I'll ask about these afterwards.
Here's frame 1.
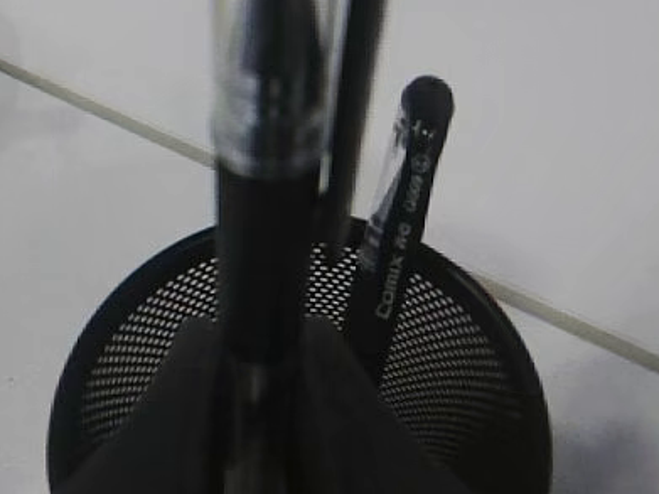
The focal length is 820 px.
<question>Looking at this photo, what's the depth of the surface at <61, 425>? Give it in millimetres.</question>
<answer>142</answer>
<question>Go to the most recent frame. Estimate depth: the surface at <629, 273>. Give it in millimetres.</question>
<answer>272</answer>
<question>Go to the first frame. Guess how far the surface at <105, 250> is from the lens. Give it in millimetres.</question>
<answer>284</answer>
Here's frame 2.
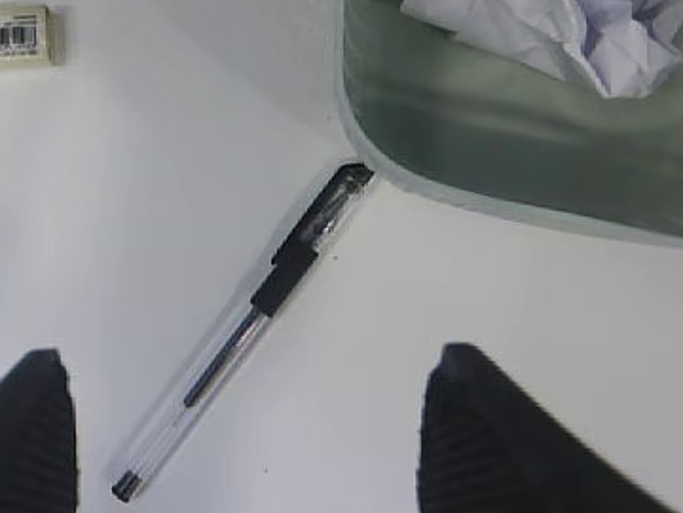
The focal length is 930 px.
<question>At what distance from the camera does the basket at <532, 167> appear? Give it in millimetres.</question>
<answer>357</answer>
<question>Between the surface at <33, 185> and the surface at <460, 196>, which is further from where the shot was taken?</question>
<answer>surface at <33, 185></answer>
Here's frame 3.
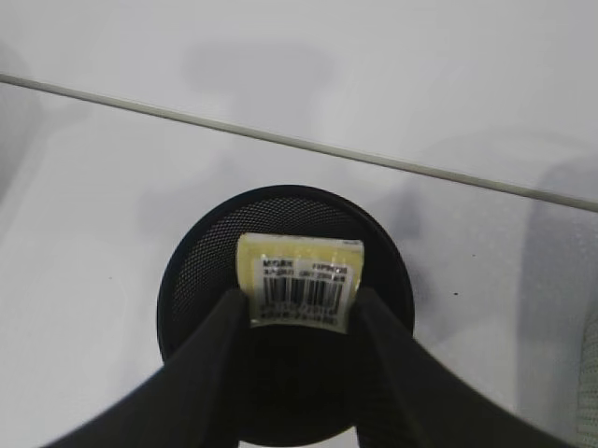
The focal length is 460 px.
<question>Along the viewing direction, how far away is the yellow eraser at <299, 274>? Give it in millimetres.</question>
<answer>111</answer>
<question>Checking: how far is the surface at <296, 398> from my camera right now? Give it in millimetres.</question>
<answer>134</answer>
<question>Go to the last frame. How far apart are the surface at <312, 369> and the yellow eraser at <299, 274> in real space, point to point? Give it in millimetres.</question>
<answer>40</answer>
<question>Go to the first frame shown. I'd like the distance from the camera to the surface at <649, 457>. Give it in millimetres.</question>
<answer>239</answer>
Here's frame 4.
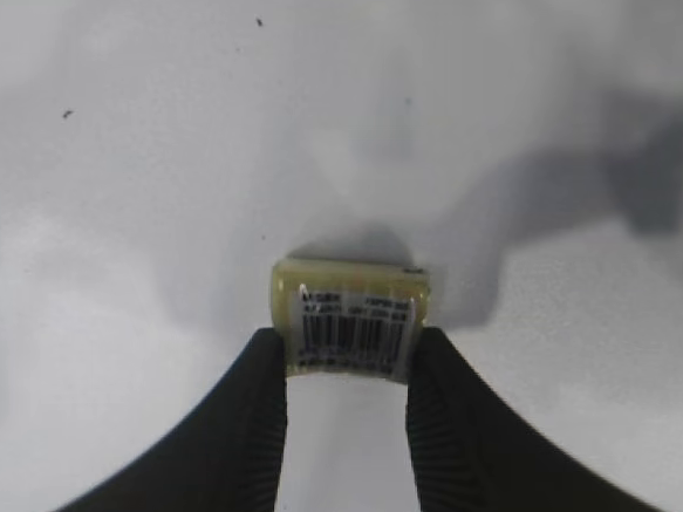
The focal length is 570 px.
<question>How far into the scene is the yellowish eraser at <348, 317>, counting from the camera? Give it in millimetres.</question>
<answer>113</answer>
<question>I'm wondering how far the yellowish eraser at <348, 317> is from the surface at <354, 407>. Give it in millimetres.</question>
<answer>33</answer>
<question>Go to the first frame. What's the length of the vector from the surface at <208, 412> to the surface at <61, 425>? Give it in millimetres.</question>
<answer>63</answer>
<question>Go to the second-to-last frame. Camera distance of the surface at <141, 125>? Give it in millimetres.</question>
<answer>292</answer>
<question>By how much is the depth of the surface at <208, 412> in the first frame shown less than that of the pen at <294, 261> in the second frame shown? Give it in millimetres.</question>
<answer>258</answer>
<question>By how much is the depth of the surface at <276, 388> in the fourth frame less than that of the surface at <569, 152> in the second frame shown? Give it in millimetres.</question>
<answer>257</answer>
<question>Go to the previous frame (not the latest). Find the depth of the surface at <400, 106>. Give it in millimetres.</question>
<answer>280</answer>
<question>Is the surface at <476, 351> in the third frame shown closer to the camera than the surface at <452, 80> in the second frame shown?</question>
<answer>yep</answer>
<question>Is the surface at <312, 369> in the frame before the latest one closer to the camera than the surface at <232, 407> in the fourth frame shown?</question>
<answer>nope</answer>
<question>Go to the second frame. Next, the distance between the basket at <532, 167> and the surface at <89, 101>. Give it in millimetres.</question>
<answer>171</answer>
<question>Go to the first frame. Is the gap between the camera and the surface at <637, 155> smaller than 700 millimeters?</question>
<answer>yep</answer>
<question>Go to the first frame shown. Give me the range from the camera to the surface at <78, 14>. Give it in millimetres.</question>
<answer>359</answer>
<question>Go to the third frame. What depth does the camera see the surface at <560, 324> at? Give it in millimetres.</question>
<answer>237</answer>
